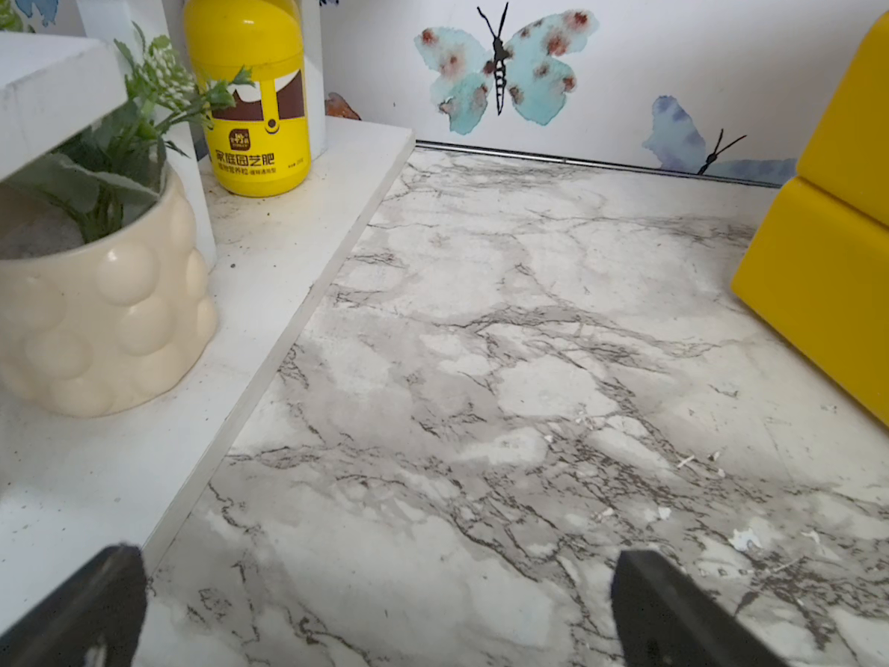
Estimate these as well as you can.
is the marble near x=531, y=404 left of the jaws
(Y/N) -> N
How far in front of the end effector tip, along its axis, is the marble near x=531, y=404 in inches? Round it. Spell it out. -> Five inches
